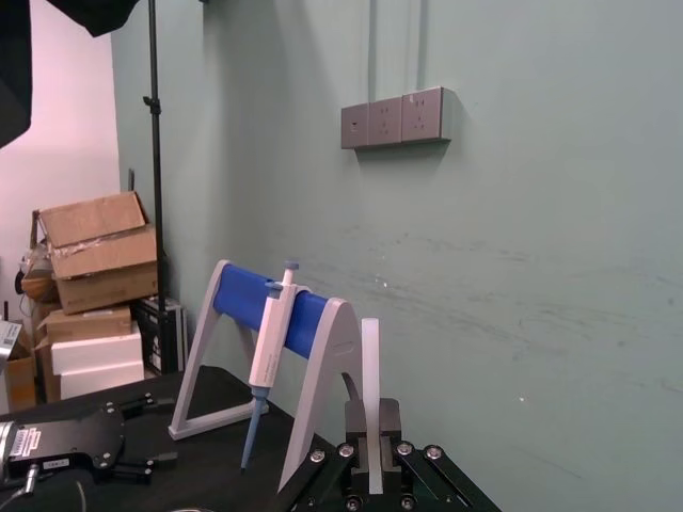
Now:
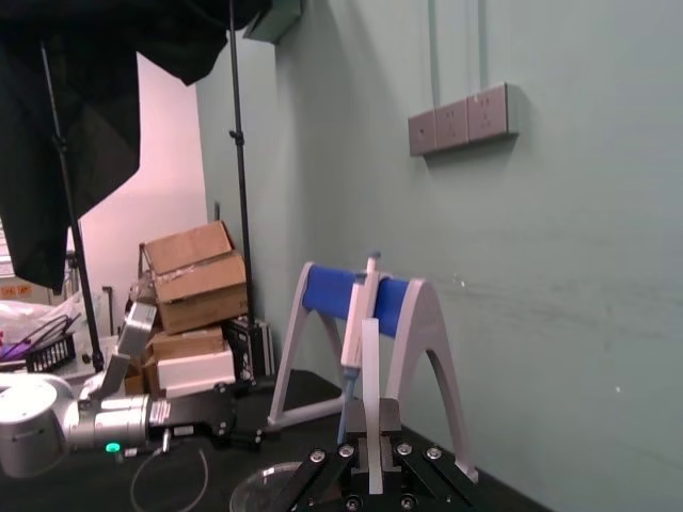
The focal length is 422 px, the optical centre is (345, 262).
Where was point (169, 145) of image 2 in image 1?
[75, 99]
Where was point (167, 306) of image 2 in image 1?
[65, 283]
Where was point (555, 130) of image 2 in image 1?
[485, 142]
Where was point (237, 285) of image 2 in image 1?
[149, 263]
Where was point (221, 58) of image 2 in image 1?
[137, 10]
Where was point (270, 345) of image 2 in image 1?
[184, 330]
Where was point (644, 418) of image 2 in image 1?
[541, 427]
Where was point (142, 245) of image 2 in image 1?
[36, 213]
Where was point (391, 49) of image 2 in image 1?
[328, 30]
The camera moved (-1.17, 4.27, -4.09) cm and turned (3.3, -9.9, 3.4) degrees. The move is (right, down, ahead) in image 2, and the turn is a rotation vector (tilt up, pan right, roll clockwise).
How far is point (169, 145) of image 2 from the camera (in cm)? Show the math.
Same point in image 1: (75, 99)
Lens distortion: small
With the camera's turn undone = (75, 99) rotated by (-3.3, 9.9, -3.4) degrees = (165, 152)
Parallax in y = 152 - 145 = 7 px, too small to triangulate
Depth: about 249.4 cm
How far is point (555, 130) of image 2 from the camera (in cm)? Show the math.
Same point in image 1: (485, 142)
Lens distortion: small
With the camera's turn undone = (485, 142) rotated by (-3.3, 9.9, -3.4) degrees = (561, 149)
Parallax in y = 149 - 130 = 19 px
Pixels from centre = 149 - 262 = -113 px
Depth = (focal length * move down - pixels from centre * move ahead) / parallax = (422 * 4.27 - (-113) * (-4.09)) / 19 = (1801.94 - 462.17) / 19 = 1339.77 / 19 = 70.5 cm
